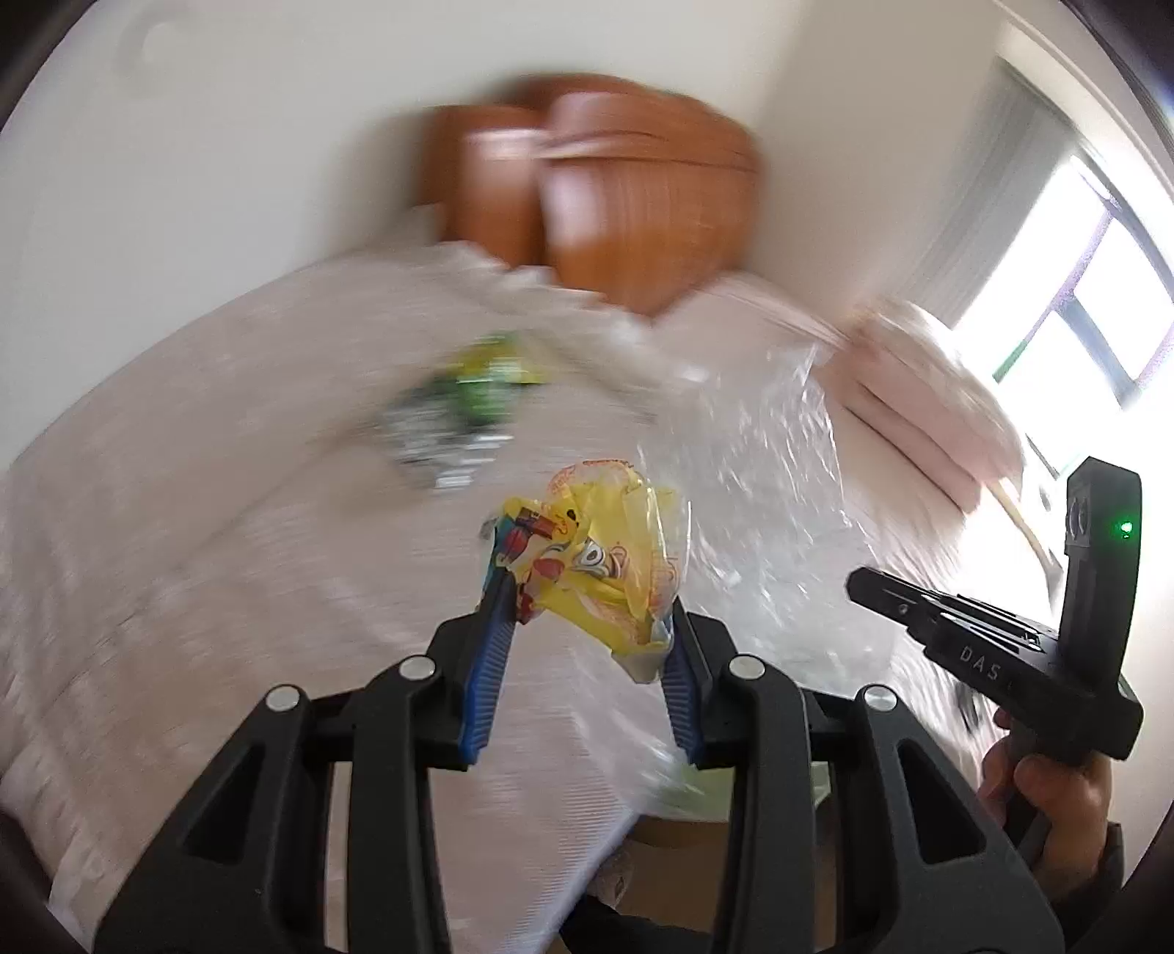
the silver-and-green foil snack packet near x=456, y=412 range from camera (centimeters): 32.7
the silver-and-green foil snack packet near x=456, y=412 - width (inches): 2.9
